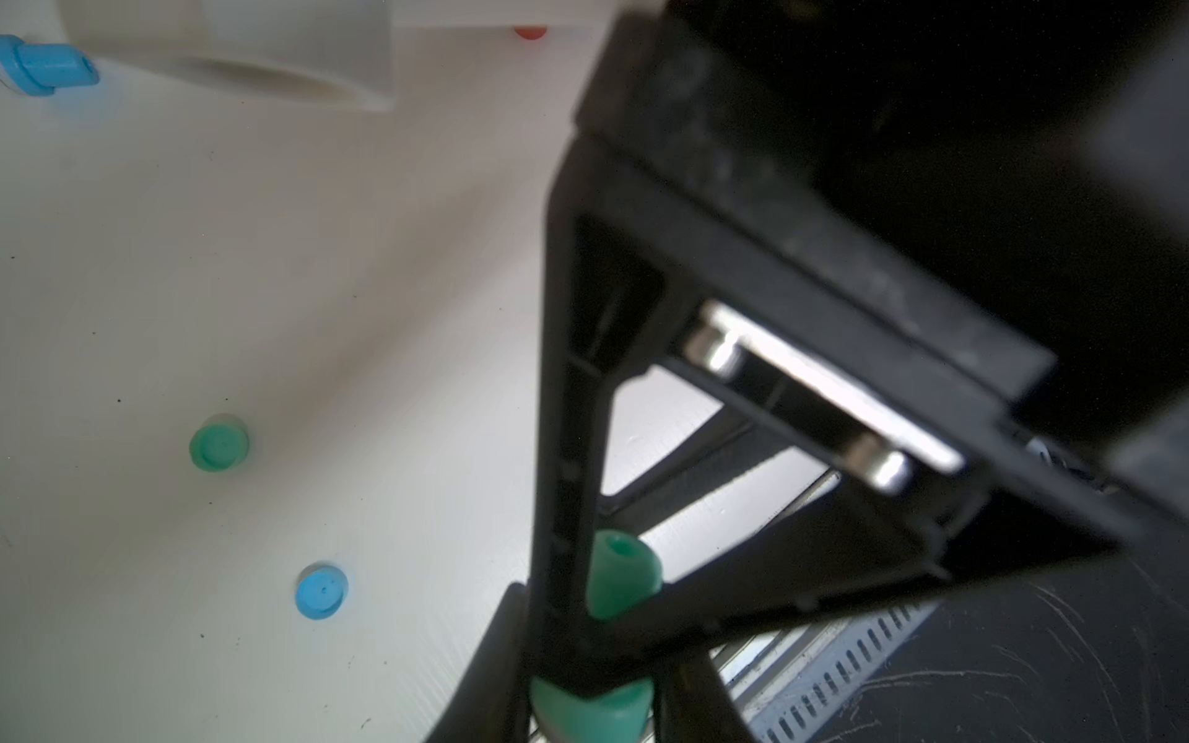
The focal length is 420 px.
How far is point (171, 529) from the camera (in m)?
0.238
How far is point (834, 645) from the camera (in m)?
0.304
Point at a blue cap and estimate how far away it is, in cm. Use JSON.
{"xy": [324, 584], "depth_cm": 24.8}
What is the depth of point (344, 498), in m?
0.254
